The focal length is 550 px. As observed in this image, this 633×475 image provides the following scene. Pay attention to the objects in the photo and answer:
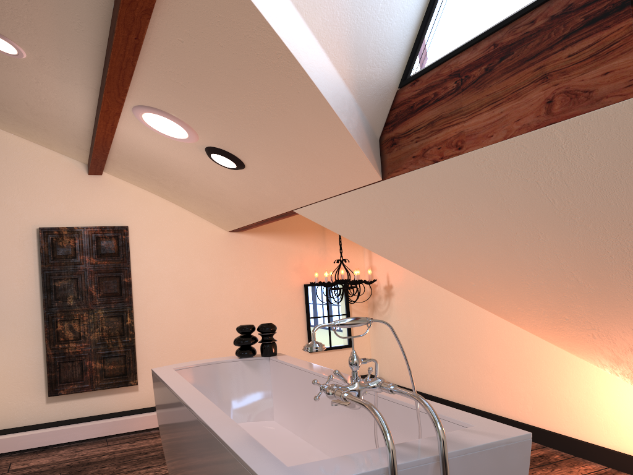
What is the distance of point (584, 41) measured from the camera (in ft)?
4.94

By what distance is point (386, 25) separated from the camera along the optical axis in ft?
6.87

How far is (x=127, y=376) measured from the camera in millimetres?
4360

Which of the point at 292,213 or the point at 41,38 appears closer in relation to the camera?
the point at 41,38

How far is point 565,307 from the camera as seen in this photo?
7.08 feet

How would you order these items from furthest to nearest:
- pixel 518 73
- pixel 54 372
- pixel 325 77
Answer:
1. pixel 54 372
2. pixel 325 77
3. pixel 518 73

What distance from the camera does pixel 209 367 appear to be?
3306 millimetres

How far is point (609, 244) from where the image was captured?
1762 mm

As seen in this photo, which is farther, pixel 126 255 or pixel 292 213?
pixel 126 255

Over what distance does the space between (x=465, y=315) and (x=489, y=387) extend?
53cm

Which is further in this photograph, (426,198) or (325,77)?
(426,198)

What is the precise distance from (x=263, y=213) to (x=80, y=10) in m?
1.93

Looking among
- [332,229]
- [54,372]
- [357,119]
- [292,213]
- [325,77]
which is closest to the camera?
[325,77]

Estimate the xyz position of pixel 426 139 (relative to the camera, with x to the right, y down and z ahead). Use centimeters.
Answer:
(43, -47, 216)

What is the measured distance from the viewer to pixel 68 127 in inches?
138

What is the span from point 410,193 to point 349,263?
2.94m

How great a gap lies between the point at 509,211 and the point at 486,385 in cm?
223

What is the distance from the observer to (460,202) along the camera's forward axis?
2.17 meters

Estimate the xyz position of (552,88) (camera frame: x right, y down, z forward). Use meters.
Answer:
(0.69, -0.50, 1.60)

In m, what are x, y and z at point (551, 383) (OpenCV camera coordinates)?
(1.44, 0.76, 3.36)

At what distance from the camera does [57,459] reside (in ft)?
12.2

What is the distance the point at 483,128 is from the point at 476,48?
0.28m

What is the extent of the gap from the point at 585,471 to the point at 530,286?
142cm
